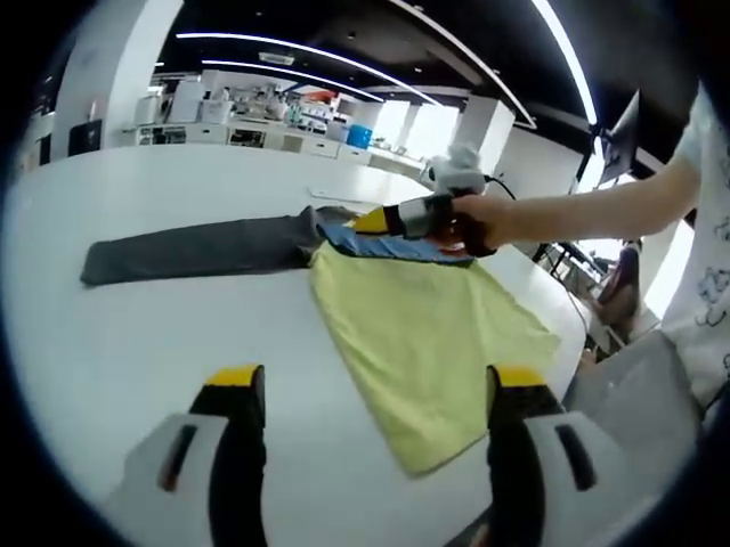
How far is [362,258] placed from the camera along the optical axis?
13.69 inches

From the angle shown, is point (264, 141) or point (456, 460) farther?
point (264, 141)

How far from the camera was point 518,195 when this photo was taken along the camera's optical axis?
13.877ft

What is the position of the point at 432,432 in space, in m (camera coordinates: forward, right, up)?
(0.151, 0.046, -0.129)

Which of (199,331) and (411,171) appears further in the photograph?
(411,171)

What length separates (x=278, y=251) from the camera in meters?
0.29

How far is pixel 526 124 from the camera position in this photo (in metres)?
3.71

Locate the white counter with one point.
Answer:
(148, 331)

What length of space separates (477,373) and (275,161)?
82.5 cm

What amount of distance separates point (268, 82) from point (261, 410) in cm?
704.9

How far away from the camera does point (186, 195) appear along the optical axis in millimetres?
342

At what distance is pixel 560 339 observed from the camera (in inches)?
13.32

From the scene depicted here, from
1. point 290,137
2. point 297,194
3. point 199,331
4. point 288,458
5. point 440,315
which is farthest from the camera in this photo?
point 290,137

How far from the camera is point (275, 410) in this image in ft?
0.44

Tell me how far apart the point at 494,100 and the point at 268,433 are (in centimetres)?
509.1

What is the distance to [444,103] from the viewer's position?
190.60 inches

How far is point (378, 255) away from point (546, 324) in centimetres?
35.5

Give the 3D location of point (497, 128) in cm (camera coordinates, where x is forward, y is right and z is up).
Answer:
(358.5, 236.7, 266.4)
